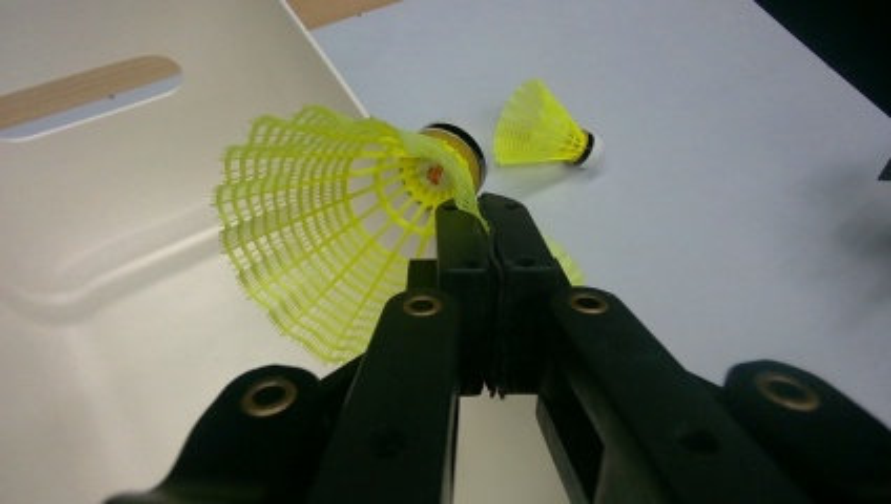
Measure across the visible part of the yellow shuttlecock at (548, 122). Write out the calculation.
Physical size ~ 5.0 cm
Edge pixels: (548, 89), (548, 160)
Size in the image = 160 - 89 = 71 px
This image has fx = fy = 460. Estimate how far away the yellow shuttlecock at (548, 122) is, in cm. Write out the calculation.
Distance = focal length * physical size / size in the image = 460 * 5.0 / 71 = 32.4 cm
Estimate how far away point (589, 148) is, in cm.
34.3
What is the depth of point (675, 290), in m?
0.336
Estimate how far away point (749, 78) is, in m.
0.449
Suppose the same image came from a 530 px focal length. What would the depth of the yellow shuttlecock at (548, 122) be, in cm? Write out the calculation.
Distance = focal length * physical size / size in the image = 530 * 5.0 / 71 = 37.3 cm
